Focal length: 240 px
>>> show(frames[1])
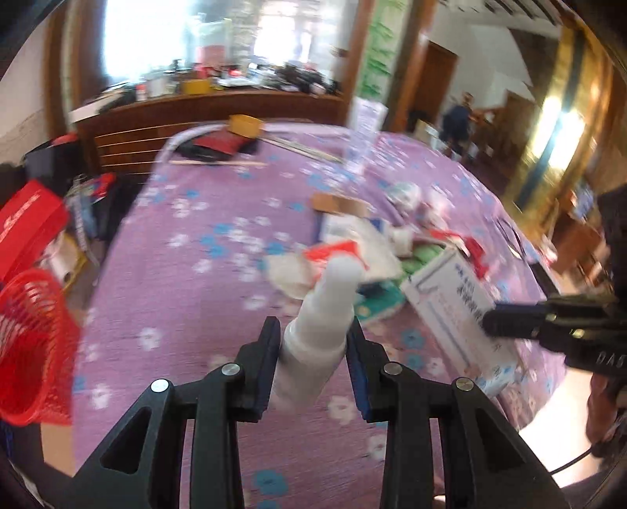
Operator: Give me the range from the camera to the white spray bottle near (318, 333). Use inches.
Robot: approx. 4.0 inches
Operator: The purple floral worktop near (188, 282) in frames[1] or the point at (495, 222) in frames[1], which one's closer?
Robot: the purple floral worktop near (188, 282) in frames[1]
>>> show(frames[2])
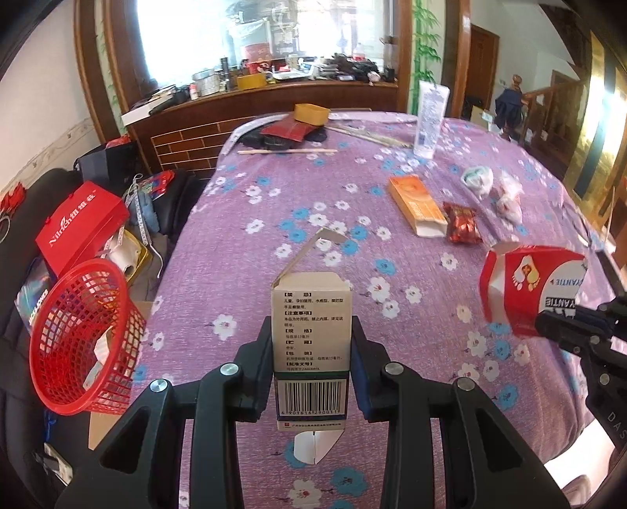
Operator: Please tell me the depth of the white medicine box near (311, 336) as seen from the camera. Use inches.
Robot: approx. 3.9 inches
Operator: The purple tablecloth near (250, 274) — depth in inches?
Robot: approx. 9.8 inches
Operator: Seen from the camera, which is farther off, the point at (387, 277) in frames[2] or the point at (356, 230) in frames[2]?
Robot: the point at (356, 230) in frames[2]
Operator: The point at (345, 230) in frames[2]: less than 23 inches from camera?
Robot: yes
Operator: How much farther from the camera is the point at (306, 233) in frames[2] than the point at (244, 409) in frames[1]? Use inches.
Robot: 8.8 inches
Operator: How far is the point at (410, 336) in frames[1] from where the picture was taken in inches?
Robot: approx. 9.4 inches
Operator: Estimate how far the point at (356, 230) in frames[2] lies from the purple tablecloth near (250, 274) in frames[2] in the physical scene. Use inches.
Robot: approx. 5.3 inches
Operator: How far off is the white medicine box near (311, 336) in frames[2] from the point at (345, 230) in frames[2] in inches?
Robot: approx. 8.1 inches
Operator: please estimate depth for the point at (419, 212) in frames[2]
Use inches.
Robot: approx. 10.6 inches
